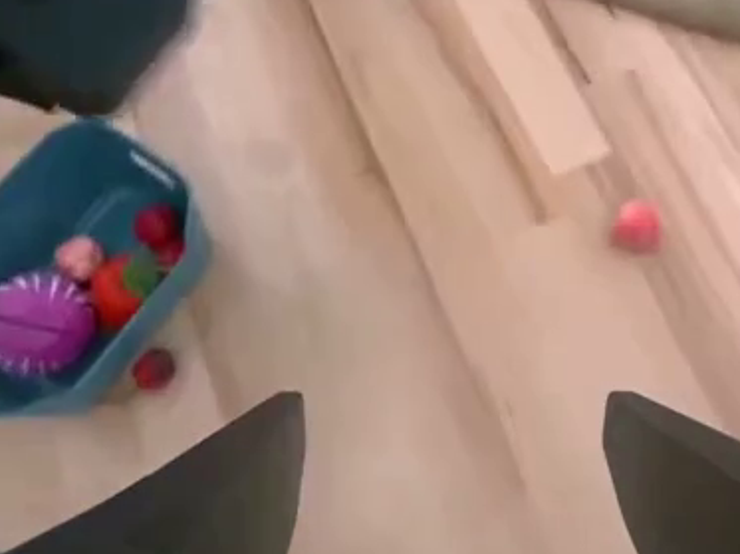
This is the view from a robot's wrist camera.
Question: How far is it, along the gripper's heading, from the fingertips to the red berry at (155,366)? Use cm. Leave out the unit.
Answer: 22.1

Question: Report the depth value at the magenta-purple ball. Use cm. Leave out the unit.
Answer: 33.5

Question: Does the end effector have to travel left to line up with the red berry at (155,366)? Reply YES or NO.
Answer: YES

Question: How far should you strafe to line up with the magenta-purple ball? Use cm. Leave out the unit. Use signs: + is right.
Answer: -20.4

